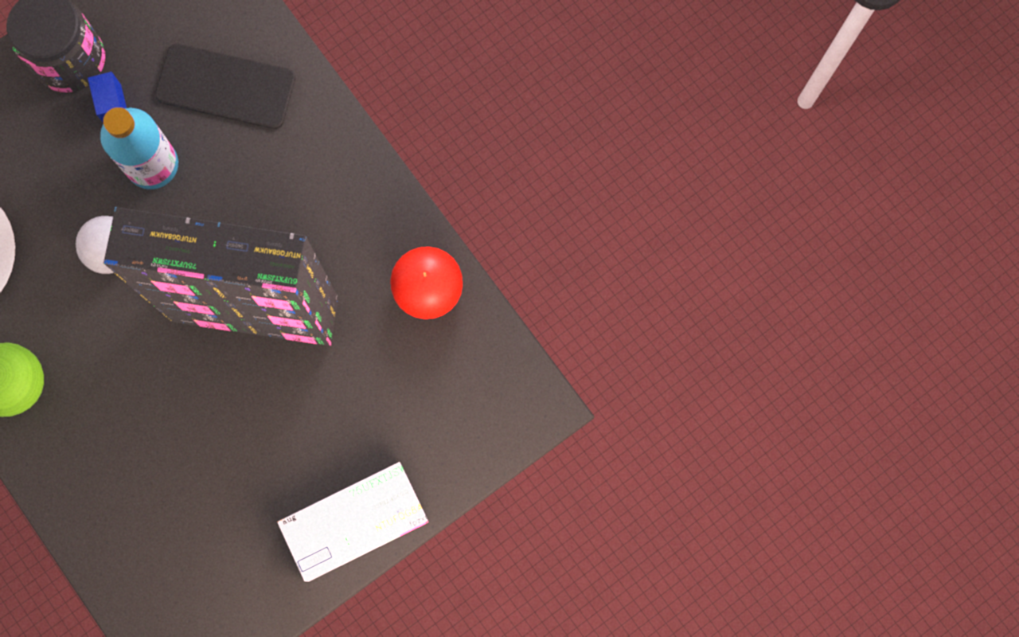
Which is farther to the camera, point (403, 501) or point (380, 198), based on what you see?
point (380, 198)

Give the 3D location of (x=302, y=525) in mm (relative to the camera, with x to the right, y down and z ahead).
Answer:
(-224, 223, 1535)

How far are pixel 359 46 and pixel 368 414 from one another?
3.536 feet

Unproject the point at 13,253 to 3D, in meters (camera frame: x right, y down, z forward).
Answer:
(-0.563, -0.074, 1.611)

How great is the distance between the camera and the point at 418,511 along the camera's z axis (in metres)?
1.539

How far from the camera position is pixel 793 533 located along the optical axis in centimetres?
234.1

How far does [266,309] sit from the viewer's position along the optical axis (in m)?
1.438

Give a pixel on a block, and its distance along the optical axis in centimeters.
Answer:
(106,93), 162.1 centimeters

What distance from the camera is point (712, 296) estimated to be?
95.13 inches

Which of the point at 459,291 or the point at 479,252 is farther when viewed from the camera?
the point at 479,252

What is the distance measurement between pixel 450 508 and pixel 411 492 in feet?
0.189

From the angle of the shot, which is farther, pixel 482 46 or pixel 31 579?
pixel 482 46

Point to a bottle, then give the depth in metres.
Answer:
(138, 147), 1.530 metres

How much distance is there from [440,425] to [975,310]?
120.5 centimetres

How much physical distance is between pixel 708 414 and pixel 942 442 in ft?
1.290

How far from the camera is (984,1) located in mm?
2524

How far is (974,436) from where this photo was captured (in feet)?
7.793

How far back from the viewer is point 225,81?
1661 mm

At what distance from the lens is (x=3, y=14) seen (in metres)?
2.499
